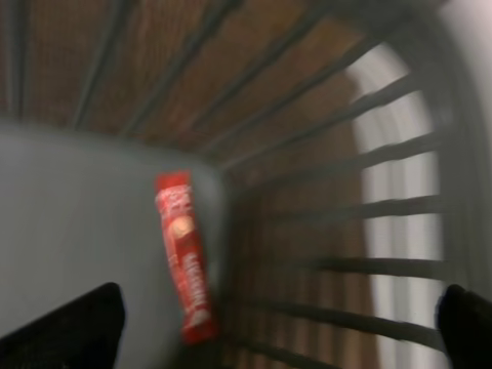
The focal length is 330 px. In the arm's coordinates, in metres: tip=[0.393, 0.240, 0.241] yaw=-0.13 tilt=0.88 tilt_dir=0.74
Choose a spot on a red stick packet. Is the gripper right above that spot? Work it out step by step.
Red stick packet: at (183, 269)
Spot straight below the gripper: (107, 263)
Gap right in the image ≈ 0.063 m
Gap up in the image ≈ -0.007 m
Image right, in the arm's axes = (cos(yaw), sin(yaw)) = (cos(-0.13), sin(-0.13)) = (0.992, -0.130)
Image up, in the arm's axes = (-sin(yaw), cos(yaw)) = (0.130, 0.992)
Move = gap right × image right + gap up × image up = 0.063 × (0.992, -0.130) + (-0.007) × (0.130, 0.992) = (0.062, -0.015) m
Target = tip + move = (0.393, 0.240) + (0.062, -0.015) = (0.455, 0.225) m
Distance to move = √(0.062² + (-0.015)²) = 0.064 m
Lined up (within 0.02 m)? 0.064 ≥ 0.02, so no
